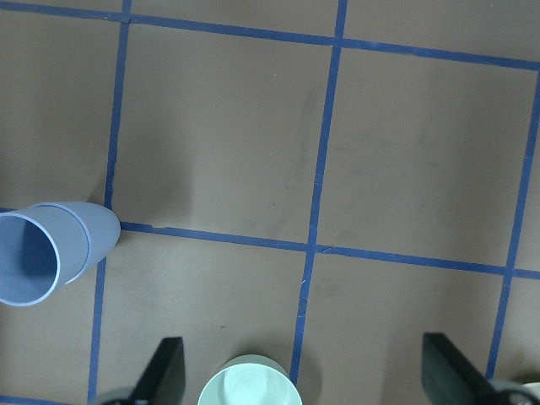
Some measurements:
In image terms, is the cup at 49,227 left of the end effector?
yes
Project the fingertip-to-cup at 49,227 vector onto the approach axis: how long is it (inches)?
Approximately 6.2 in.
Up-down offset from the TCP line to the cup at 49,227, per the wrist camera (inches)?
Jog 0.8 in up.
